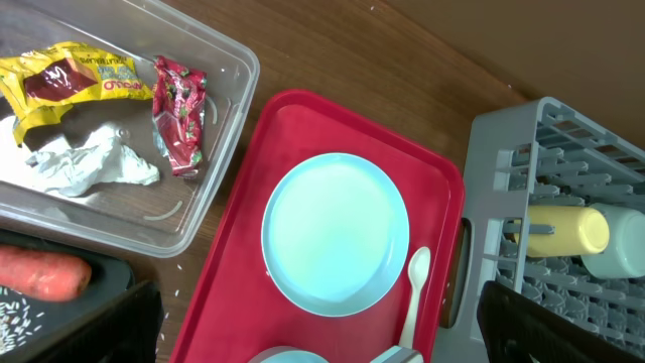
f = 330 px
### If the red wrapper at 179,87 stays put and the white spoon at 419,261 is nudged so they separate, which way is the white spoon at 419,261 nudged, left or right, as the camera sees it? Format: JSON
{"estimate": "right"}

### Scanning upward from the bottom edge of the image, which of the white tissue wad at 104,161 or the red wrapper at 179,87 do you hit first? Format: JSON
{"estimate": "the white tissue wad"}

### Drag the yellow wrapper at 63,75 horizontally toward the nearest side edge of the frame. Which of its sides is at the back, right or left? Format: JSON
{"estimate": "right"}

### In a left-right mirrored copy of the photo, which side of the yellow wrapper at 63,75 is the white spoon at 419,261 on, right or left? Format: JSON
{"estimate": "left"}

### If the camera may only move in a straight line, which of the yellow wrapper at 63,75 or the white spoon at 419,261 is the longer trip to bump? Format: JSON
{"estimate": "the white spoon"}

